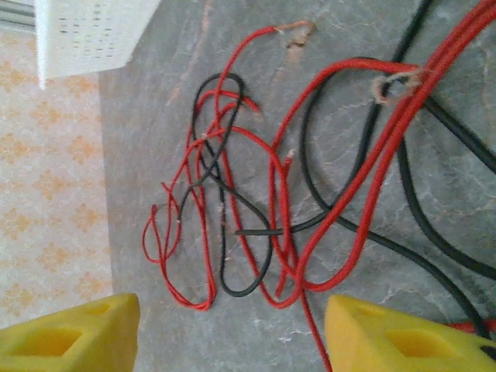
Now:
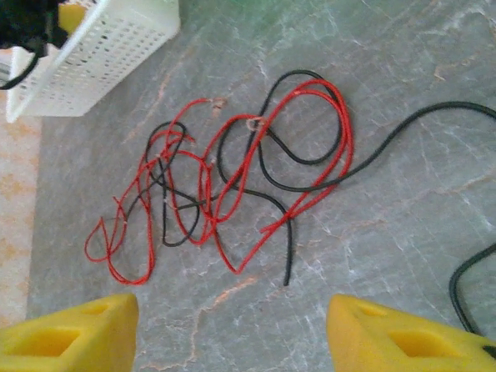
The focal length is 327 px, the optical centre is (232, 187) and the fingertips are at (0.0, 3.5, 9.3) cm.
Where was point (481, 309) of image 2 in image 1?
out of view
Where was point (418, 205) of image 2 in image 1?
out of view
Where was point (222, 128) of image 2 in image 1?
[310, 85]
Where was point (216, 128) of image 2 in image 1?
[296, 84]
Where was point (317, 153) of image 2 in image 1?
out of view
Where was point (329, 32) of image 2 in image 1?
out of view
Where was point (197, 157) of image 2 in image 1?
[263, 142]
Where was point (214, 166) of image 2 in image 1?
[295, 162]
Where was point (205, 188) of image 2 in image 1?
[280, 205]
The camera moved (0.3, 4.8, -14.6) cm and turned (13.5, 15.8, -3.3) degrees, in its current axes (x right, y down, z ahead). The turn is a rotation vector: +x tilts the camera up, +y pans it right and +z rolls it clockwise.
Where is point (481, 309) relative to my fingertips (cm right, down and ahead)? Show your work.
In image 1: out of view, so can't triangulate
Depth ≈ 16.5 cm
Right of the camera ≈ 12.7 cm
Down from the camera ≈ 6.3 cm
From the fingertips = (right, down, depth) − fingertips = (12.7, 6.3, 16.5) − (0.0, 3.5, 9.3) = (12.7, 2.8, 7.2) cm
Would closing now pinch that exact spot? no
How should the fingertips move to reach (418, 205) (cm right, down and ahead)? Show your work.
In image 1: out of view, so can't triangulate
Depth ≈ 19.2 cm
Right of the camera = (x − centre x) × depth / focal length = (418 − 232) × 19.2 / 327 = 10.9 cm
Down from the camera = (y − centre y) × depth / focal length = (205 − 187) × 19.2 / 327 = 1.1 cm
From the fingertips = (right, down, depth) − fingertips = (10.9, 1.1, 19.2) − (0.0, 3.5, 9.3) = (10.9, -2.4, 9.9) cm
Would closing now pinch that exact spot? no
